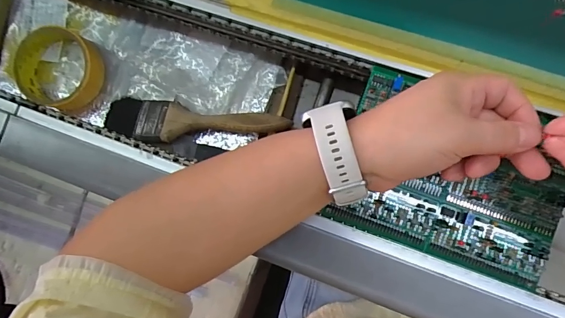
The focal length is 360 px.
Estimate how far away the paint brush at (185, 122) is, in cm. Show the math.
Opposite edges: (107, 111), (291, 128)
Actual size across the view ≈ 19.4 cm
Apparent size = √((291 − 107)² + (128 − 111)²) = 185 px
Distance from the camera = focal length × actual size / apparent size = 360 × 19.4 / 185 = 37.8 cm
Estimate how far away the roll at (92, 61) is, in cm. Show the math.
Opposite edges: (12, 70), (105, 70)
Actual size across the view ≈ 10.3 cm
Apparent size = 105 − 12 = 93 px
Distance from the camera = focal length × actual size / apparent size = 360 × 10.3 / 93 = 39.9 cm
